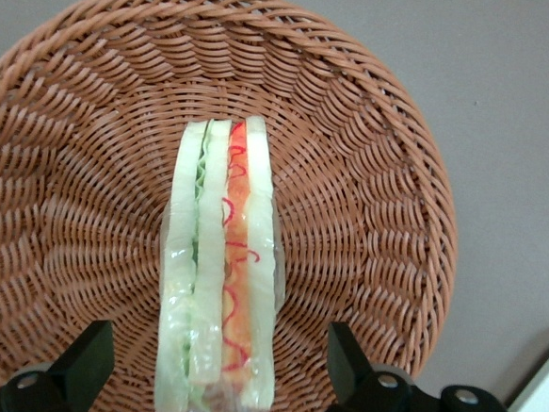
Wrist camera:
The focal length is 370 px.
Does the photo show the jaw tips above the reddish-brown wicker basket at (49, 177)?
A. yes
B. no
B. no
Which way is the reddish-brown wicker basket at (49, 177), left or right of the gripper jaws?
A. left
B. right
A. left
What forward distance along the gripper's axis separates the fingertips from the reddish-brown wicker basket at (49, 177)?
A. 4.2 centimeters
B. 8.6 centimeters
B. 8.6 centimeters
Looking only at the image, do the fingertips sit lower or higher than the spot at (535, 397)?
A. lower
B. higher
B. higher
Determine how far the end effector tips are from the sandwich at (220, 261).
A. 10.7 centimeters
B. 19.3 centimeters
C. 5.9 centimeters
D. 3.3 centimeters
D. 3.3 centimeters
